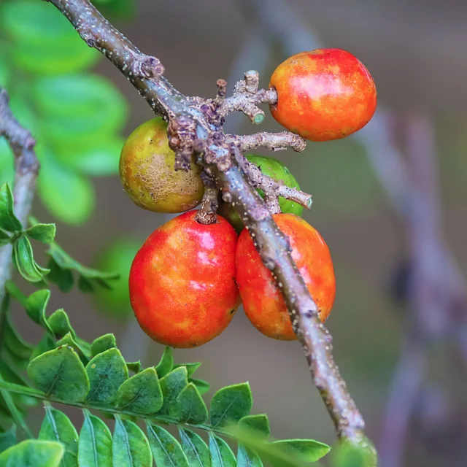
Distance of the unripe green fruit at pixel 157,172 from the lens in inches? Digits only. 9.0
If you measured straight from the fruit cluster at pixel 216,252 to the unripe green fruit at pixel 157,172 with a ruler, what would you get in inches? Digits only. 1.0
depth from camera for the fruit cluster
In inches, please. Digits only. 8.7
